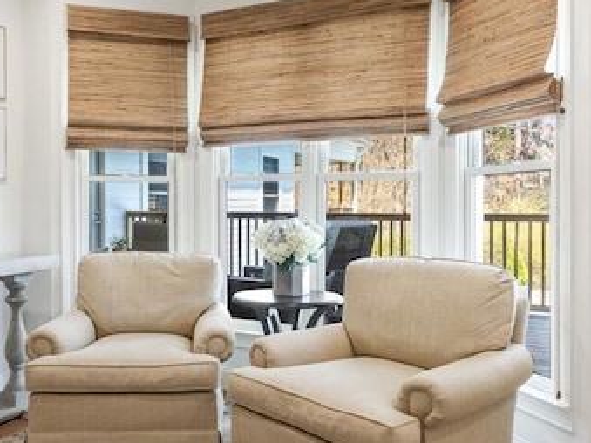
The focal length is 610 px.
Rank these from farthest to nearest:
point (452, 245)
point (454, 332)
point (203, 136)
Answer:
point (203, 136) > point (452, 245) > point (454, 332)

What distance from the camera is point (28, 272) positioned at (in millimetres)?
3210

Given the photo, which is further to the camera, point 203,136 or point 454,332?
point 203,136

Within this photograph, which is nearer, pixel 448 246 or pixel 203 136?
pixel 448 246

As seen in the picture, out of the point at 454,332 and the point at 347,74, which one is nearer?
the point at 454,332

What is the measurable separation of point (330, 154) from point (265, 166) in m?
0.42

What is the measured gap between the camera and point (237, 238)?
152 inches

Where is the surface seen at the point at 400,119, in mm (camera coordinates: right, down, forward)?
(535, -529, 3199)

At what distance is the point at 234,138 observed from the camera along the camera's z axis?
3623mm

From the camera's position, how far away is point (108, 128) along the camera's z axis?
11.8ft

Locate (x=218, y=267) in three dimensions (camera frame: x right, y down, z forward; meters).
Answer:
(-0.41, 0.24, 3.18)

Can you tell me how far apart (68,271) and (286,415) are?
2.02 meters

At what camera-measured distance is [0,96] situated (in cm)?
347

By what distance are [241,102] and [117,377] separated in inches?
72.6

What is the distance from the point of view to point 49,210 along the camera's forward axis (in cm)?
354

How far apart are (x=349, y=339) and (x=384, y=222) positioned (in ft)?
3.02

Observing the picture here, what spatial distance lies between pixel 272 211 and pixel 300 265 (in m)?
0.67

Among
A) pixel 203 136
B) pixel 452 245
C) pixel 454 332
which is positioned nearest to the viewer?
pixel 454 332

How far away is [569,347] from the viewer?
8.13 feet

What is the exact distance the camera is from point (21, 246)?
142 inches

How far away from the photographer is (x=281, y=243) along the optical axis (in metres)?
3.11

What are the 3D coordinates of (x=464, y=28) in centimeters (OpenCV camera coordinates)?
(80, -92, 296)

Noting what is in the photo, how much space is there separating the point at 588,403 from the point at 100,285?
2.24 metres
